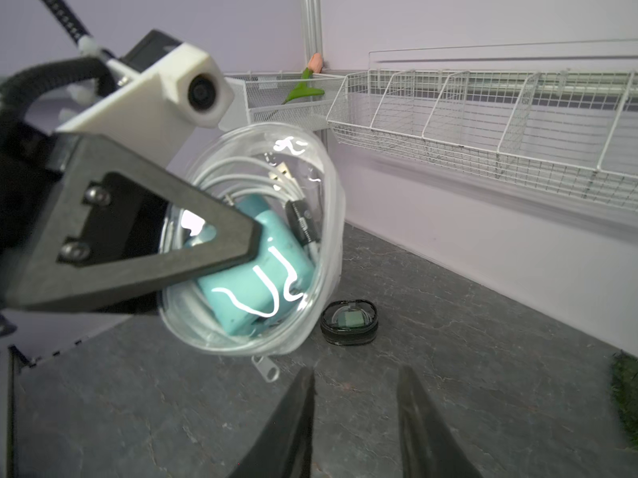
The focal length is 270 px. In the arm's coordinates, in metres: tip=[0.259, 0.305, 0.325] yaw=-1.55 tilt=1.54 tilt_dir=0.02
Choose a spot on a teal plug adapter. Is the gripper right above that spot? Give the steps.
Teal plug adapter: pixel (258, 285)
Where the gripper would land: below the image
Error right in the image ≈ -0.036 m
Error up in the image ≈ 0.021 m
Image right, in the arm's axes = (cos(yaw), sin(yaw)) = (cos(-1.55), sin(-1.55)) = (0.021, -1.000)
Image up, in the arm's axes = (-sin(yaw), cos(yaw)) = (1.000, 0.021)
Move = error right × image right + error up × image up = -0.036 × (0.021, -1.000) + 0.021 × (1.000, 0.021) = (0.020, 0.036) m
Target = tip + move = (0.259, 0.305) + (0.020, 0.036) = (0.279, 0.341) m
Distance to move = √(0.020² + 0.036²) = 0.041 m
Lined up (within 0.02 m)? 0.041 ≥ 0.02, so no
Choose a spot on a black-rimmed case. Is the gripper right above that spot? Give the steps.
Black-rimmed case: pixel (350, 316)
Where the gripper would land: below the image
Error right in the image ≈ -0.017 m
Error up in the image ≈ 0.300 m
Image right, in the arm's axes = (cos(yaw), sin(yaw)) = (cos(-1.55), sin(-1.55)) = (0.021, -1.000)
Image up, in the arm's axes = (-sin(yaw), cos(yaw)) = (1.000, 0.021)
Move = error right × image right + error up × image up = -0.017 × (0.021, -1.000) + 0.300 × (1.000, 0.021) = (0.300, 0.023) m
Target = tip + move = (0.259, 0.305) + (0.300, 0.023) = (0.559, 0.328) m
Distance to move = √(0.300² + 0.023²) = 0.301 m
Lined up (within 0.02 m)? 0.301 ≥ 0.02, so no
